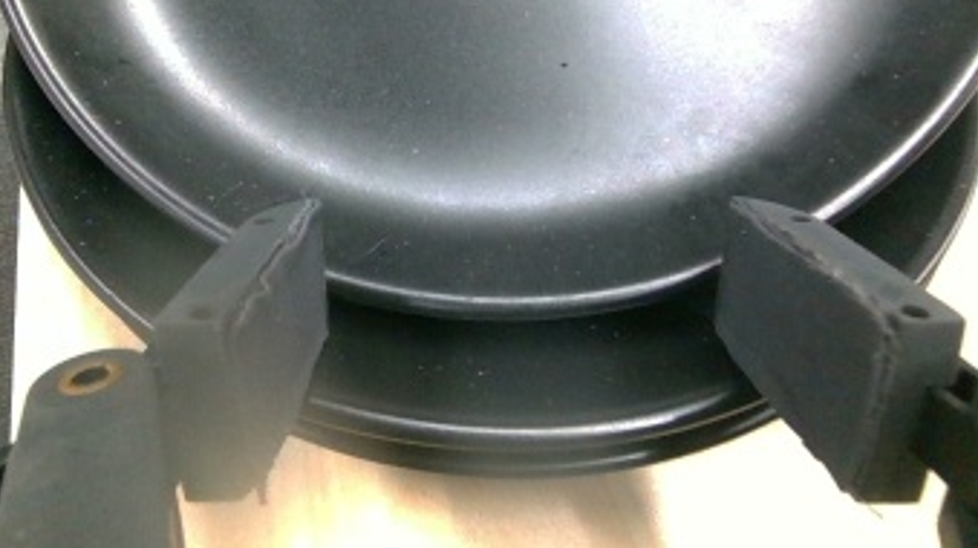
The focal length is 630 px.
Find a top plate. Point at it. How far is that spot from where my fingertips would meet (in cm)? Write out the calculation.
Where the fingertips would meet: pixel (515, 237), depth ≈ 11.2 cm
Top plate: pixel (514, 50), depth ≈ 13.6 cm
Forward = object depth - fingertip depth = 13.6 - 11.2 = 2.4 cm
Right of the fingertips ≈ 0.2 cm
Down from the fingertips ≈ -3.9 cm
Distance = sqrt(forward^2 + right^2 + down^2) = sqrt(2.4^2 + 0.2^2 + (-3.9)^2) = 4.6 cm
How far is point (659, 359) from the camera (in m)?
0.091
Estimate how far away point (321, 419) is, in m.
0.086
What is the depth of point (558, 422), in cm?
9.9
